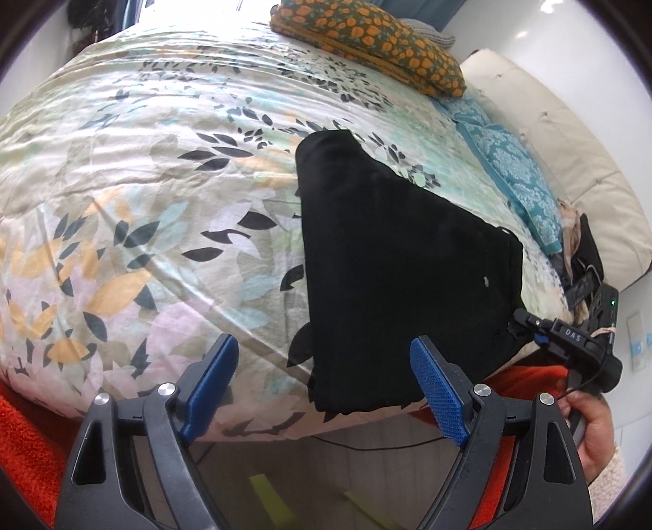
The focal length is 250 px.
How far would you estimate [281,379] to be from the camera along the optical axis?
161 mm

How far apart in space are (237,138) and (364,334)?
268 millimetres

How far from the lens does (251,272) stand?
0.190 meters

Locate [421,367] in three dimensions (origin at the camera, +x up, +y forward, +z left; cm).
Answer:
(-4.4, 10.1, -4.4)

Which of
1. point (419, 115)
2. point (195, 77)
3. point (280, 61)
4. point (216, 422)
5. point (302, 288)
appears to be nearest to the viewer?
point (216, 422)

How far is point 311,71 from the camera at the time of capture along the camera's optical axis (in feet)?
1.713

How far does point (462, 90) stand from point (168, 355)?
142.7cm

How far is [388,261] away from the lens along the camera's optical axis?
200mm

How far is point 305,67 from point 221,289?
0.663m

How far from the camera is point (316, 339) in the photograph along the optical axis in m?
0.171

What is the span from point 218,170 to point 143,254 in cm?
11.8

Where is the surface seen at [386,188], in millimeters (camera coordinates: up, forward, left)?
(78, 228, -61)

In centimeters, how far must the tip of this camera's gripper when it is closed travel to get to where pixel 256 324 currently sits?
6.2

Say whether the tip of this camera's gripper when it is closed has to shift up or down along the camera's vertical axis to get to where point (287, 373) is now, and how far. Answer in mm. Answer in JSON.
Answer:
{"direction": "down", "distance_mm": 38}

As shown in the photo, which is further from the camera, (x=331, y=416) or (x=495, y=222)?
(x=495, y=222)

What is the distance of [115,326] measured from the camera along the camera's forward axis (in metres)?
0.123

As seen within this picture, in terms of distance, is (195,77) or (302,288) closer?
(302,288)

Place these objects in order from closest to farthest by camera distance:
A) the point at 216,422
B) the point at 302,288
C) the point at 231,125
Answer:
the point at 216,422 → the point at 302,288 → the point at 231,125

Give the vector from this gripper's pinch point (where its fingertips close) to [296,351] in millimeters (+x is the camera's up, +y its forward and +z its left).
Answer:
(-24, 44, 19)

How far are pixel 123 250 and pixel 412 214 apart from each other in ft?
0.844

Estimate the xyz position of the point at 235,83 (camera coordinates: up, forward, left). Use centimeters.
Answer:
(33.5, 34.1, 15.7)

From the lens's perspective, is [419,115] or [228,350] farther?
[419,115]

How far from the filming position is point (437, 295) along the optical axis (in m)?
0.210

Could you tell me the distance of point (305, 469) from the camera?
0.492 meters

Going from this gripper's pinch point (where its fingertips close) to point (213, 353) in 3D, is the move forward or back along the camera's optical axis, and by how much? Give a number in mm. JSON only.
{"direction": "back", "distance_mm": 38}

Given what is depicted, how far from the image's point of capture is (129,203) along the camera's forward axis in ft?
0.546

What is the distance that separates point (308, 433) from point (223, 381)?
122 mm
